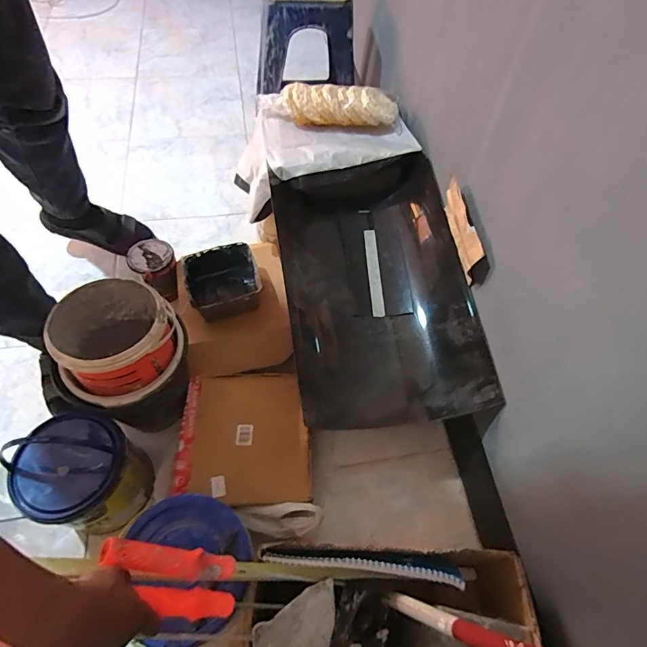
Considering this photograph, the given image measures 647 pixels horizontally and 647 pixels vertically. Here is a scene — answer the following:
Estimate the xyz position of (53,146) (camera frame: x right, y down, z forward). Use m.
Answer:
(-0.529, -0.346, 0.833)

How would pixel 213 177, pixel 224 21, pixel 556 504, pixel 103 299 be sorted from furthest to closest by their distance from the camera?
pixel 224 21 > pixel 213 177 > pixel 103 299 > pixel 556 504

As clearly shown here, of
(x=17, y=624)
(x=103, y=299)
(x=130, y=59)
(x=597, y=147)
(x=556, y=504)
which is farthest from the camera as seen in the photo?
(x=130, y=59)

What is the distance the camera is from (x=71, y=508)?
2.232 ft

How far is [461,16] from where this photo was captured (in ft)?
2.522

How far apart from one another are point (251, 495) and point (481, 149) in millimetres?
734

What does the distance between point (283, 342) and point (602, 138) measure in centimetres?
68.8

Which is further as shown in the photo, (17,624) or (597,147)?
(597,147)

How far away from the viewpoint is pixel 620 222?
471 millimetres

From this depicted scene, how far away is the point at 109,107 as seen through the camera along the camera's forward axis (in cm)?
154.7

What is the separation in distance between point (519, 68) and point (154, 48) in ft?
5.571

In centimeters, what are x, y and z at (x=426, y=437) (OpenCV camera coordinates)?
(22.8, 25.2, 94.1)

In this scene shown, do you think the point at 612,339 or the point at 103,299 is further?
the point at 103,299

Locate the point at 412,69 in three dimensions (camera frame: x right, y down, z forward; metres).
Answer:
(0.209, -0.599, 1.004)

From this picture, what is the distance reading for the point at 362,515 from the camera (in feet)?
2.887

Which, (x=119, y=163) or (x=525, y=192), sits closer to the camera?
(x=525, y=192)

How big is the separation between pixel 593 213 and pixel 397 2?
0.888 m

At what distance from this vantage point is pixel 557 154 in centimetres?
54.0

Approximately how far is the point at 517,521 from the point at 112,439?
27.62 inches

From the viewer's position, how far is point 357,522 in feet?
2.860

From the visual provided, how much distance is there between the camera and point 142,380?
746 mm

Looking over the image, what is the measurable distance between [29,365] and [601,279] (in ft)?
3.711

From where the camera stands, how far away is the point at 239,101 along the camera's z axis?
63.19 inches
